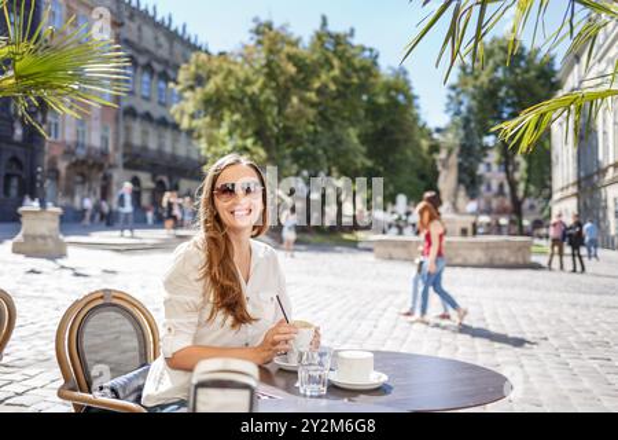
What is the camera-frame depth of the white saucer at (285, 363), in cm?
227.8
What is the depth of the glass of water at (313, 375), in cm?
202.0
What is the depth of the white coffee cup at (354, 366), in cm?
211.1
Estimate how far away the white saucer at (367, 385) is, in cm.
209.2
